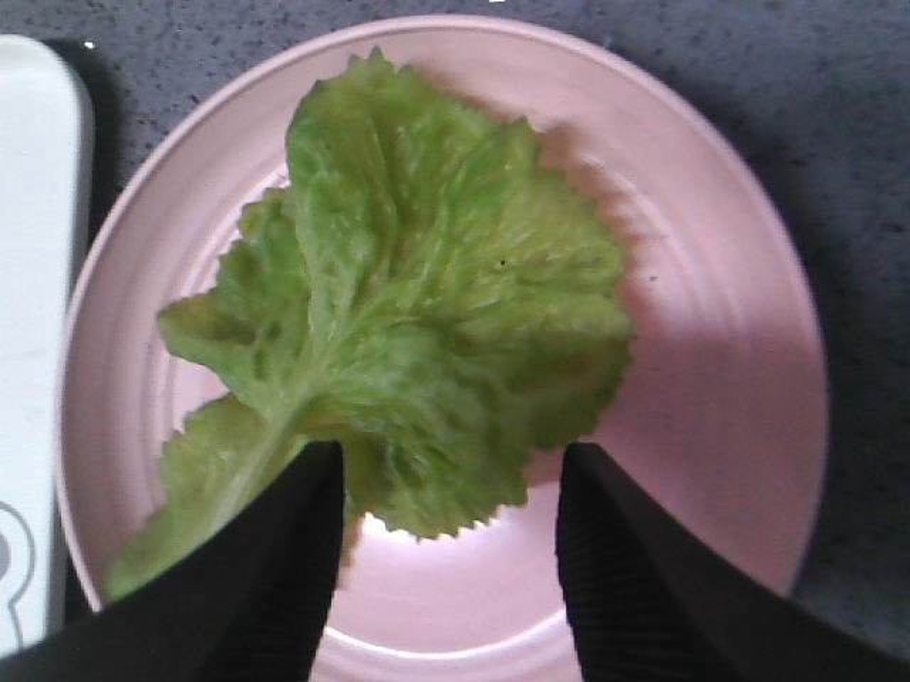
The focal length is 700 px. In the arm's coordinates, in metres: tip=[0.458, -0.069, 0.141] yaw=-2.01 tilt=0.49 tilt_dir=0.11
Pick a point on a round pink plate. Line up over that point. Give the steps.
Round pink plate: at (715, 419)
Spot straight below the gripper: (504, 456)
Error right in the picture ≈ 0.049 m
Error up in the picture ≈ 0.009 m
Picture right, in the arm's axes = (cos(yaw), sin(yaw)) = (cos(-2.01), sin(-2.01)) = (-0.425, -0.905)
Picture up, in the arm's axes = (-sin(yaw), cos(yaw)) = (0.905, -0.425)
Move = error right × picture right + error up × picture up = 0.049 × (-0.425, -0.905) + 0.009 × (0.905, -0.425) = (-0.013, -0.048) m
New position = tip + move = (0.458, -0.069) + (-0.013, -0.048) = (0.445, -0.117) m
Distance to move = √((-0.013)² + (-0.048)²) = 0.050 m
Lined up before the move (within 0.02 m)? 0.050 ≥ 0.02, so no
